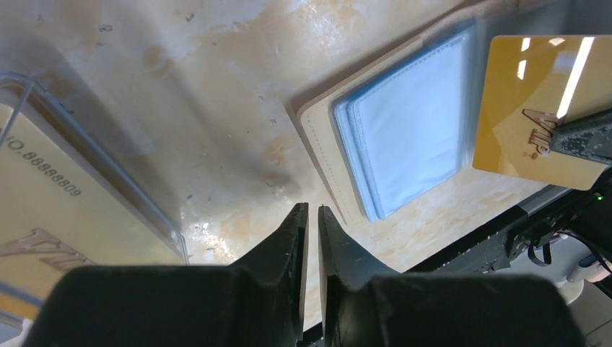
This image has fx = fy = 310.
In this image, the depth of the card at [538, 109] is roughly 136 mm.
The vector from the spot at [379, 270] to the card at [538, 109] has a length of 115 mm.
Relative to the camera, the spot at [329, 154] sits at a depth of 148 mm.
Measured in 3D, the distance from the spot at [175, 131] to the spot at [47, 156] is 38 mm.
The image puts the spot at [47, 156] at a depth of 81 mm.
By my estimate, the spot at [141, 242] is 113 mm from the camera.
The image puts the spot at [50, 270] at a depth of 104 mm.
